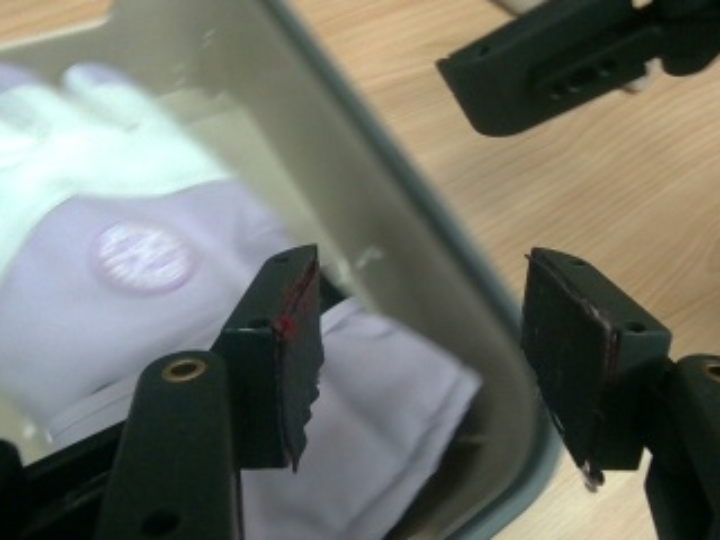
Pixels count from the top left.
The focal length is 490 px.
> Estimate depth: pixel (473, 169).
28.8 cm.
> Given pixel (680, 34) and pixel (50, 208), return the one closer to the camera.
Pixel (680, 34).
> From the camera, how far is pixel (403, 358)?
15.7 cm.
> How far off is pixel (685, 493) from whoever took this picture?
6.2 cm.
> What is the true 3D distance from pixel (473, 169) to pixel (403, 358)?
16.7 cm.
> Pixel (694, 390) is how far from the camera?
6.2 cm.
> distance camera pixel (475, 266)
15.8 cm.
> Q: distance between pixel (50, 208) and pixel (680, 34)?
17.7 cm.
